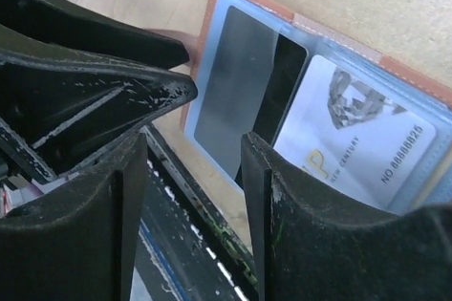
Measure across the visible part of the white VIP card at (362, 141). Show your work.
Real size ≈ 5.3 cm
Edges: (293, 101), (411, 170)
Size in pixels = √((411 − 293)² + (170 − 101)²) = 137 px
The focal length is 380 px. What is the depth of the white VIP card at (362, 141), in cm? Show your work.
Distance from the camera = focal length × real size / size in pixels = 380 × 5.3 / 137 = 14.7 cm
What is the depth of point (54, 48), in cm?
15.7
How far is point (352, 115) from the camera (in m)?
0.141
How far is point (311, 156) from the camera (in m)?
0.159
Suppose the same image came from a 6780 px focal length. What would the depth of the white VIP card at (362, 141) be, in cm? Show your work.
Distance from the camera = focal length × real size / size in pixels = 6780 × 5.3 / 137 = 262.3 cm
